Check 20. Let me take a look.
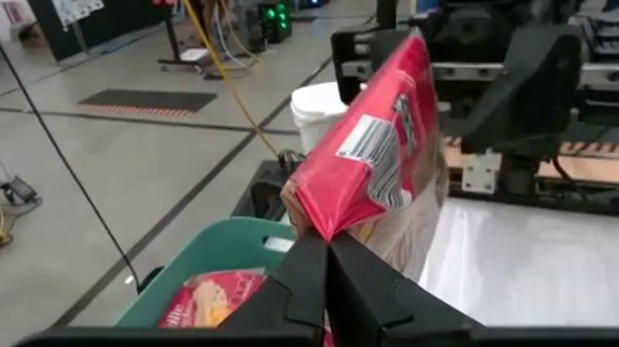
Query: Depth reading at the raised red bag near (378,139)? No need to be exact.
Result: 13 centimeters.
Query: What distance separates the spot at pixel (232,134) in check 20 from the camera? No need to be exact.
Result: 281 centimeters.
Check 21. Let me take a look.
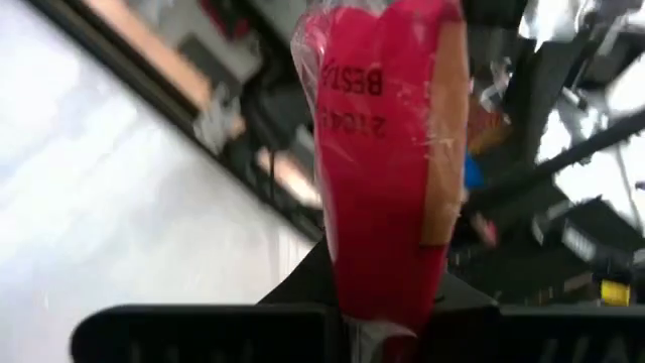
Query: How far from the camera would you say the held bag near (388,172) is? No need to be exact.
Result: 6 centimeters.
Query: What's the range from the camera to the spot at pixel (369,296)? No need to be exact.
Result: 6 centimeters.
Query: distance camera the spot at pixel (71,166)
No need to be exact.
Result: 34 centimeters.
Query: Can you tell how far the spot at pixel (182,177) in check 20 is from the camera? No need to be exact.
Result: 242 centimeters.
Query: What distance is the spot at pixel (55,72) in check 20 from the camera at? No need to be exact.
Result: 485 centimeters.
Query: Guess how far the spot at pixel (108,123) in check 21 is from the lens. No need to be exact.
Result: 40 centimeters.
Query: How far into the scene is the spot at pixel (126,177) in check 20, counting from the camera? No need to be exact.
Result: 250 centimeters.
